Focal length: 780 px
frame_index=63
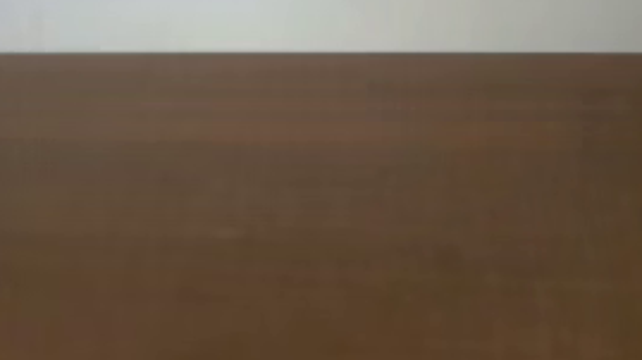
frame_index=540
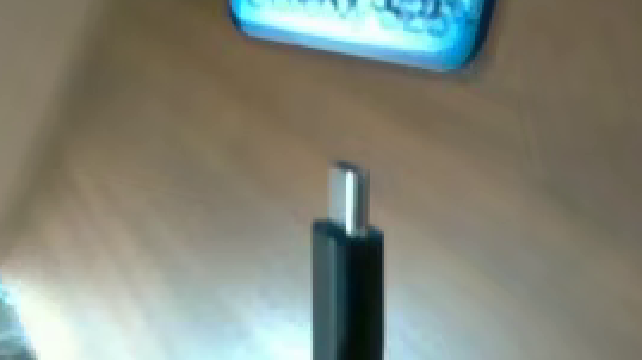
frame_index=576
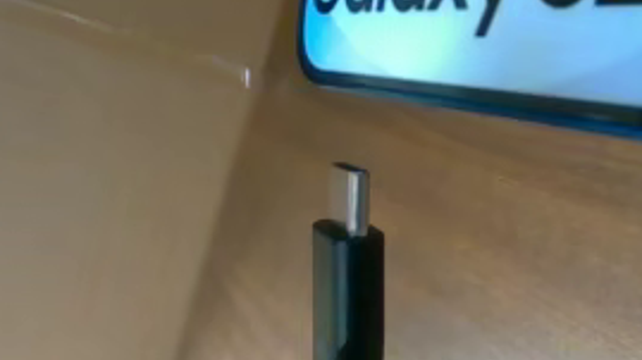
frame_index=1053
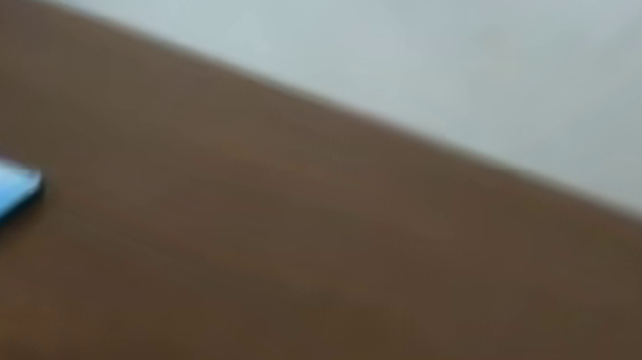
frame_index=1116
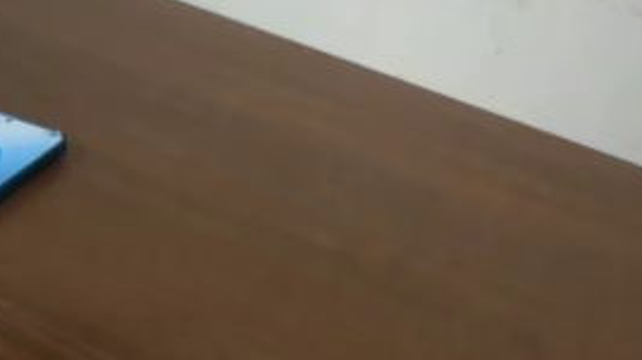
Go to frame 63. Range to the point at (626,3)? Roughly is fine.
Somewhere near 0.58 meters.
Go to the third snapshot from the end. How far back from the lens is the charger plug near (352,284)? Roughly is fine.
0.09 meters.
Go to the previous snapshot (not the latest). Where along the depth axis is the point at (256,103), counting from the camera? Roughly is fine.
I'd say 0.64 meters.
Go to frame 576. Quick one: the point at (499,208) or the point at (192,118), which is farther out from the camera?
The point at (192,118) is further away.
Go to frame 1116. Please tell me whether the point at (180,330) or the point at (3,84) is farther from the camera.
The point at (3,84).
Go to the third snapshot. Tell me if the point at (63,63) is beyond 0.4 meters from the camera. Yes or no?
yes
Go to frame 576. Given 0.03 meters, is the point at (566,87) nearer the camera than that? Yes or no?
no
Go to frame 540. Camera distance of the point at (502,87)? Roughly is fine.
0.42 meters from the camera.
